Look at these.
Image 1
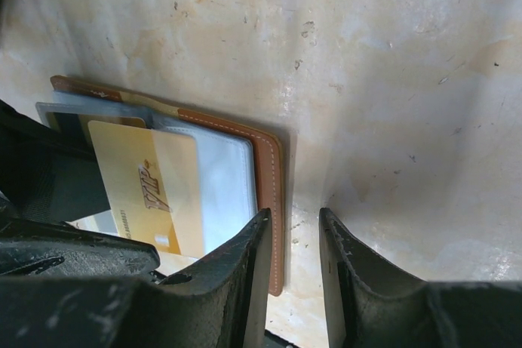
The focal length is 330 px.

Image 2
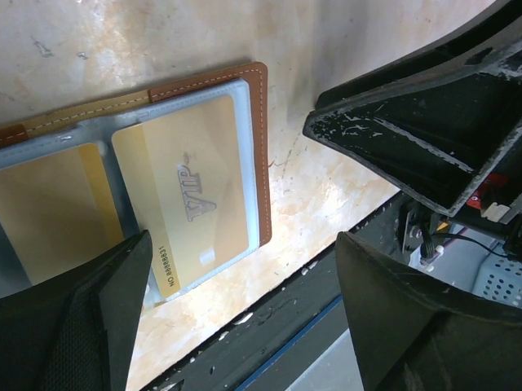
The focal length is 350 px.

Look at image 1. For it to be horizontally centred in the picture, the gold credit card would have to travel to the right.
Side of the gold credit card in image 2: left.
